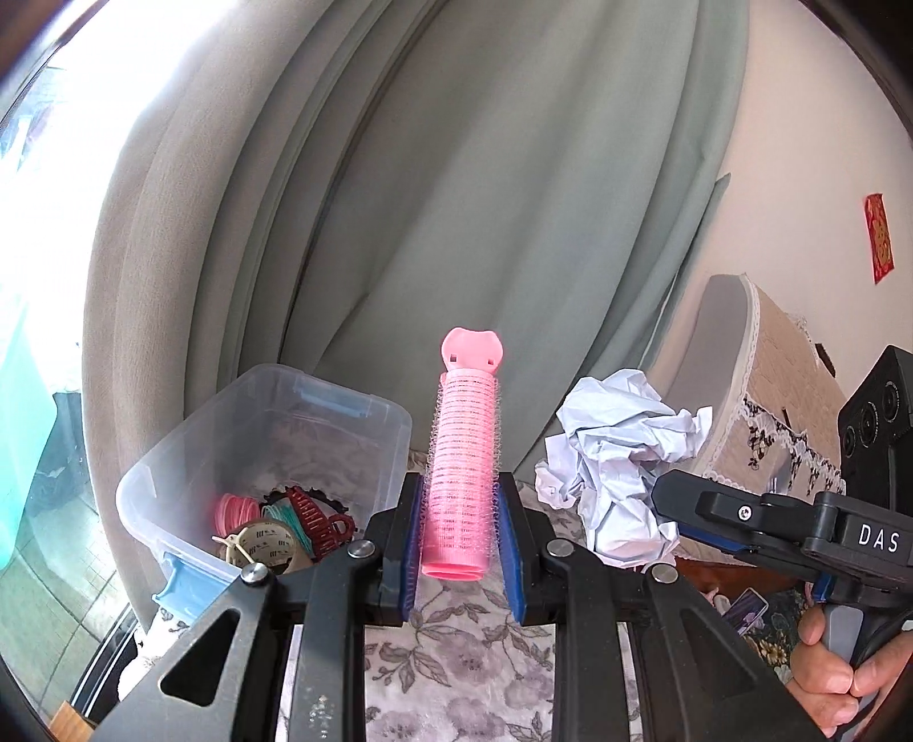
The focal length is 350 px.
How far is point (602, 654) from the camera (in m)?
0.043
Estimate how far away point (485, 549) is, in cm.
9.7
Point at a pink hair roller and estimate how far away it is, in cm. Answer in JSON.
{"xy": [464, 442], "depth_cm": 11.8}
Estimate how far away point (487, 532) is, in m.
0.100
